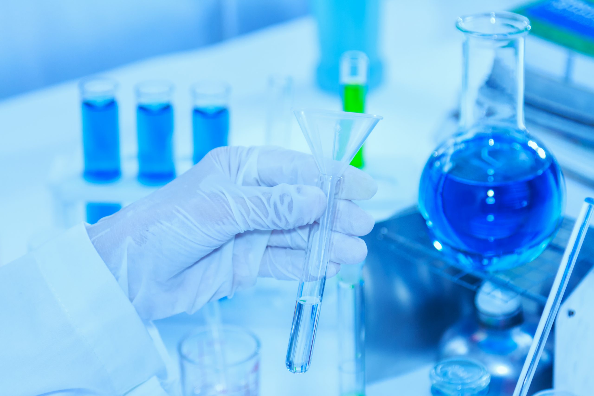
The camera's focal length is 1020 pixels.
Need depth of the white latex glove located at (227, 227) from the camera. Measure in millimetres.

587 mm.

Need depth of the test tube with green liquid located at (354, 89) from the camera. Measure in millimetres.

705 mm.

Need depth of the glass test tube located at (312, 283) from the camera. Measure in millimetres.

560 mm.

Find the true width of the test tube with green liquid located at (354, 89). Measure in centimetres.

1.8 cm.

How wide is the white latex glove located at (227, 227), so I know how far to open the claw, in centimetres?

8.1 cm.

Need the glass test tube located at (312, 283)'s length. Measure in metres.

0.110 m.

